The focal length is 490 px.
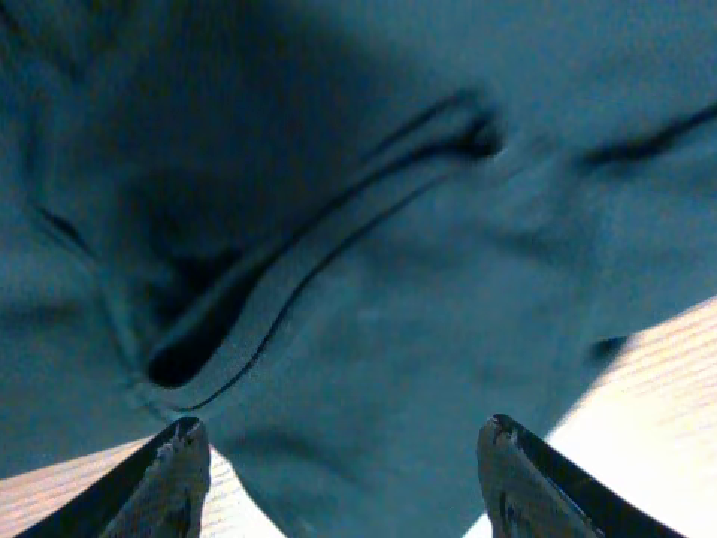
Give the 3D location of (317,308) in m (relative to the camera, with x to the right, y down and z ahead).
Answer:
(-0.015, 0.014, 0.172)

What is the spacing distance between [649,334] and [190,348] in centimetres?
17.4

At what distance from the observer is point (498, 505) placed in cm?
8.6

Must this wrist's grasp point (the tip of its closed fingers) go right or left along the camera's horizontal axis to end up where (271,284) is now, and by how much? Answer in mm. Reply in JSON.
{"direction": "left", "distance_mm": 27}

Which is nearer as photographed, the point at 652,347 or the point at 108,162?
the point at 108,162

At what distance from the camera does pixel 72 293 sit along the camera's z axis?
16.4 cm

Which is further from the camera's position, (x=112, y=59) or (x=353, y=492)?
(x=353, y=492)

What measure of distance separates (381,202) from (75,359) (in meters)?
0.121

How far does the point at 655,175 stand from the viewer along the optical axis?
18.4 cm

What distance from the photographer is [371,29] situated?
0.167 metres

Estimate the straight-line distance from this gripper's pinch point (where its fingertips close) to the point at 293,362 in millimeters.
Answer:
81

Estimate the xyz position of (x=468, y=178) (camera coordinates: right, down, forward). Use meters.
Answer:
(0.039, -0.032, 0.175)

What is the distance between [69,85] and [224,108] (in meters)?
0.051

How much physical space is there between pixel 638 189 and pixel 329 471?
0.512ft

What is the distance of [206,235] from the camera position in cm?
16.8

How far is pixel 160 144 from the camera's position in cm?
16.4

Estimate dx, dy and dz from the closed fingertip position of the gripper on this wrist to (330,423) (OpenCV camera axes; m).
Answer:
(-0.006, 0.023, 0.082)

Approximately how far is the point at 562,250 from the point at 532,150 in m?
0.039

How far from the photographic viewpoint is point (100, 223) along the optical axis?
0.530ft

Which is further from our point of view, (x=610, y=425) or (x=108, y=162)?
(x=610, y=425)

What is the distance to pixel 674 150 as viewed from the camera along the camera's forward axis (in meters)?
0.184

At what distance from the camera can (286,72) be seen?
166 millimetres

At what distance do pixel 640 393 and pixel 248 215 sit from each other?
0.166 metres

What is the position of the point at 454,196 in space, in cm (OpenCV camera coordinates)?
(3.4, -2.6, 17.5)

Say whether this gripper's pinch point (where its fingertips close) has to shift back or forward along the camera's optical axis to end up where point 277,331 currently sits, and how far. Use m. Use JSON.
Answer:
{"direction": "forward", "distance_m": 0.075}
